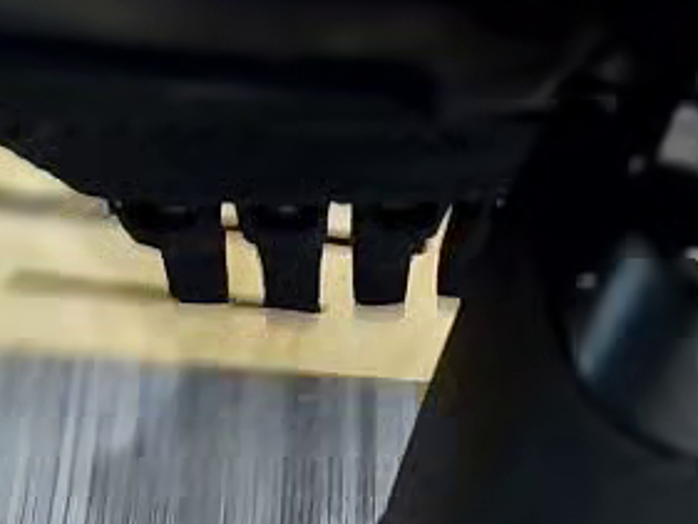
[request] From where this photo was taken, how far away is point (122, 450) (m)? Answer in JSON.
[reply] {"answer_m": 0.600}
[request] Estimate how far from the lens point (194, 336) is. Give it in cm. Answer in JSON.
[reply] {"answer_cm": 56.9}
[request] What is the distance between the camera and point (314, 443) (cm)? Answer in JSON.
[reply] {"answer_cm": 63.4}
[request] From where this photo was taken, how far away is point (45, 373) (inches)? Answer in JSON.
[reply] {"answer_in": 24.3}
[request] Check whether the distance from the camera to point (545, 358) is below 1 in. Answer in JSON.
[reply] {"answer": false}
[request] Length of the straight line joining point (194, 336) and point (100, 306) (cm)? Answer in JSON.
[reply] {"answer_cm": 7.7}
